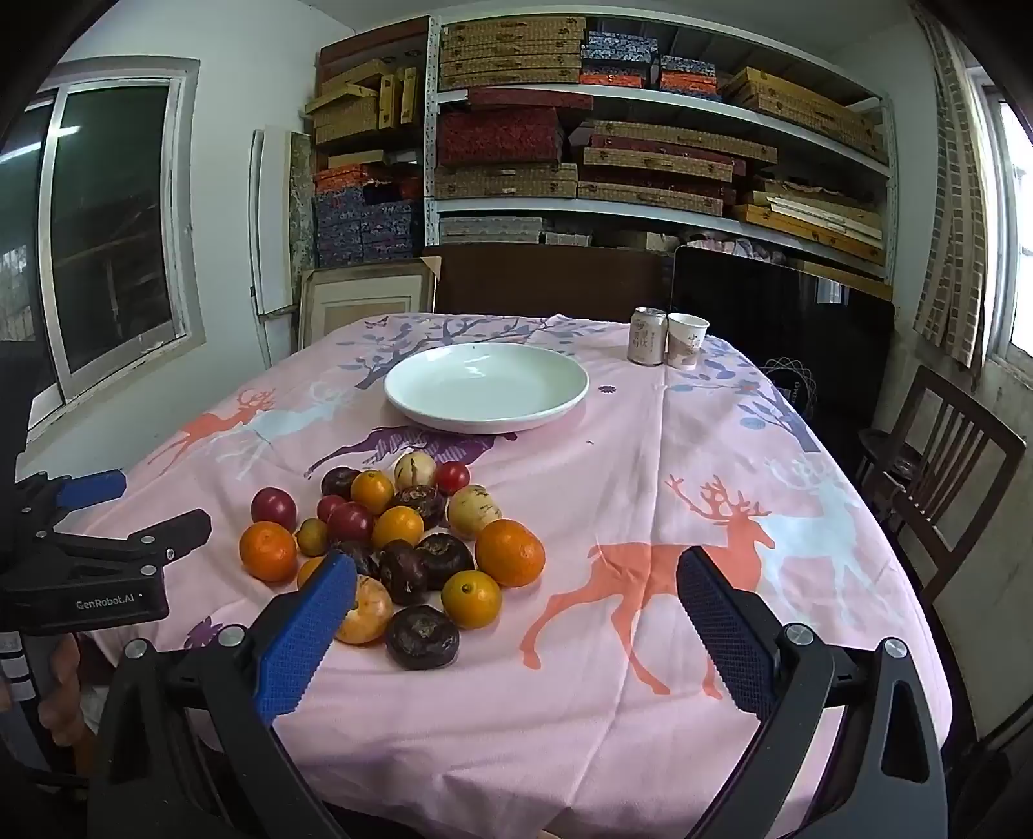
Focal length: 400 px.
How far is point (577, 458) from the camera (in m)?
0.397
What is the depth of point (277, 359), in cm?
149.6
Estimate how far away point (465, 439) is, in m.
0.423
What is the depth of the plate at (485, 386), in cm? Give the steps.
Physical size ≈ 24.7 cm
Opposite edges: (383, 388), (589, 388)
Apparent size = 589 - 383 = 206 px
Distance from the camera = focal length × physical size / apparent size = 400 × 24.7 / 206 = 48.0 cm
